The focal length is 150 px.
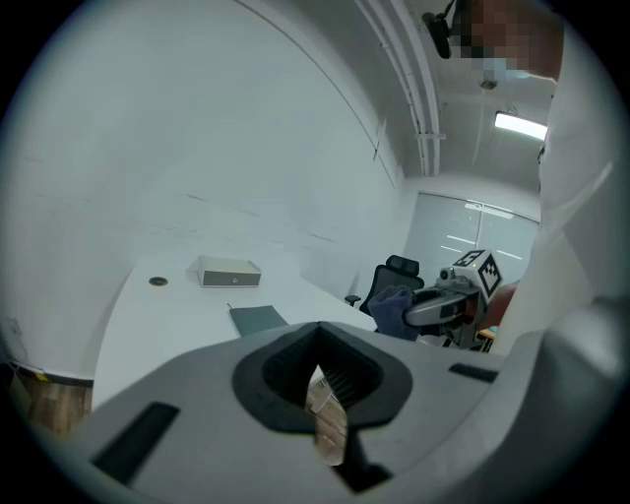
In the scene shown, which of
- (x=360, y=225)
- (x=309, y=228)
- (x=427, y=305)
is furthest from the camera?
(x=360, y=225)

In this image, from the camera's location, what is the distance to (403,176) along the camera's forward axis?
85.01 inches

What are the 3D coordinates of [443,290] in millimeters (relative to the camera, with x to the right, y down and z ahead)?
(218, 69, 203)

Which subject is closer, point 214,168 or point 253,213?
point 214,168

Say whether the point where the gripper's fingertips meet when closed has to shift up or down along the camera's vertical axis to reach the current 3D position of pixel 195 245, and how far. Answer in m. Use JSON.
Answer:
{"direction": "up", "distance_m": 0.074}

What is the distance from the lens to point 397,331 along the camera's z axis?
164 millimetres

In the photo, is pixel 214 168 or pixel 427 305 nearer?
pixel 427 305

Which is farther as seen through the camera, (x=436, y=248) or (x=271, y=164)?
(x=436, y=248)

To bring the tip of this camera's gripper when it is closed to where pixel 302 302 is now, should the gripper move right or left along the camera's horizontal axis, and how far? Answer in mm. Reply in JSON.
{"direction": "left", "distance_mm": 64}

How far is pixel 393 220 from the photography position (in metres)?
2.17

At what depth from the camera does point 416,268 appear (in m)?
1.31

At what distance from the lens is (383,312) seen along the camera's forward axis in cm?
17.3

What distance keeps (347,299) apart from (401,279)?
0.60m

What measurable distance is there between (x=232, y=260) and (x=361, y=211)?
1195 mm

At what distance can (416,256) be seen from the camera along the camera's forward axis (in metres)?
2.11

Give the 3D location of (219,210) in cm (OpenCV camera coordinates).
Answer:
(-40.3, -17.0, 54.7)

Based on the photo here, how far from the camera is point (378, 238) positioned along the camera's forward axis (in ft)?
6.13

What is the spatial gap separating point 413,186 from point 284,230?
249.5cm

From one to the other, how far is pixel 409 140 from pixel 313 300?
3.07m

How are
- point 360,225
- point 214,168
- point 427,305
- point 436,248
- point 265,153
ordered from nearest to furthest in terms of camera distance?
point 427,305
point 214,168
point 265,153
point 360,225
point 436,248

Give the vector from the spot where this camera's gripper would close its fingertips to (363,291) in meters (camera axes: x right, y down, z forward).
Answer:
(0.675, 0.530, 1.893)

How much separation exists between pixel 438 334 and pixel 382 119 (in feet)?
6.60

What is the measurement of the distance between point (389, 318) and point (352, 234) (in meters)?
1.25

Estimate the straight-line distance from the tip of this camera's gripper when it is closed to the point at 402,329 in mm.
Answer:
128

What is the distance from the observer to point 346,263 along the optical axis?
1.43 metres

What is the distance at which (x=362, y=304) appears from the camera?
147.7cm

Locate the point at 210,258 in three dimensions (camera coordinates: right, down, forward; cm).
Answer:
(-44.5, 3.3, 55.2)
